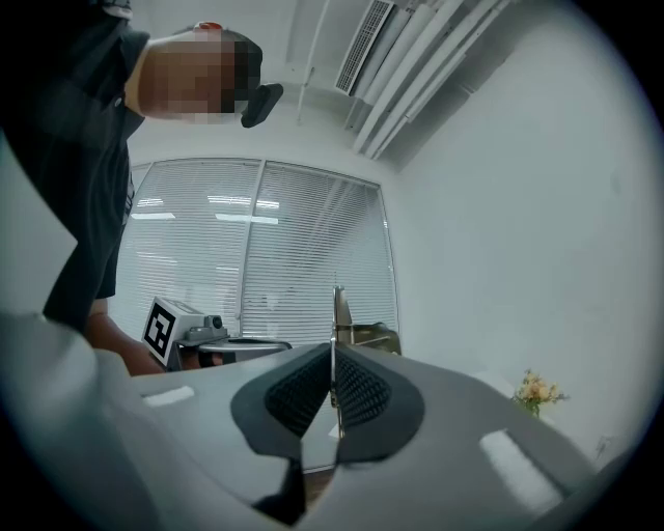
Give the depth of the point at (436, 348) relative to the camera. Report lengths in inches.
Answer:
40.4
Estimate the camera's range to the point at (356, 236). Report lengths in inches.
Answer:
48.4
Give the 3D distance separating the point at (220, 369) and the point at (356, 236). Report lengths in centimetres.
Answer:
122.7
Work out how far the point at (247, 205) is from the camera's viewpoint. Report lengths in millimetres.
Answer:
996
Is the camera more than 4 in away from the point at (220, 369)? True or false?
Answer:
False
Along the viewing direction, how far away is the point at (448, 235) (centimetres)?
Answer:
105.2
